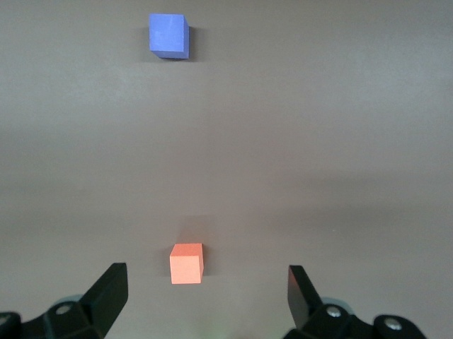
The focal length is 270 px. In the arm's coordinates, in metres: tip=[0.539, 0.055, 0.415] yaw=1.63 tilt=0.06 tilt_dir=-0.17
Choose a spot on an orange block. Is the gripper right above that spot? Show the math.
Orange block: at (187, 263)
Spot straight below the gripper: (223, 164)
Error right in the image ~ -0.077 m
Error up in the image ~ -0.197 m
Image right, in the arm's axes = (cos(yaw), sin(yaw)) = (cos(1.63), sin(1.63)) = (-0.059, 0.998)
Image up, in the arm's axes = (-sin(yaw), cos(yaw)) = (-0.998, -0.059)
Move = error right * image right + error up * image up = -0.077 * (-0.059, 0.998) + (-0.197) * (-0.998, -0.059) = (0.201, -0.065) m
Goal = tip + move = (0.539, 0.055) + (0.201, -0.065) = (0.740, -0.010) m
Length of the move = sqrt(0.201**2 + (-0.065)**2) = 0.211 m
Lined up (within 0.02 m)? 0.211 >= 0.02, so no
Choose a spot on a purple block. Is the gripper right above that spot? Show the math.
Purple block: at (168, 35)
Spot straight below the gripper: (223, 164)
Error right in the image ~ -0.091 m
Error up in the image ~ 0.237 m
Image right, in the arm's axes = (cos(yaw), sin(yaw)) = (cos(1.63), sin(1.63)) = (-0.059, 0.998)
Image up, in the arm's axes = (-sin(yaw), cos(yaw)) = (-0.998, -0.059)
Move = error right * image right + error up * image up = -0.091 * (-0.059, 0.998) + 0.237 * (-0.998, -0.059) = (-0.231, -0.105) m
Goal = tip + move = (0.539, 0.055) + (-0.231, -0.105) = (0.308, -0.050) m
Length of the move = sqrt((-0.231)**2 + (-0.105)**2) = 0.254 m
Lined up (within 0.02 m)? 0.254 >= 0.02, so no
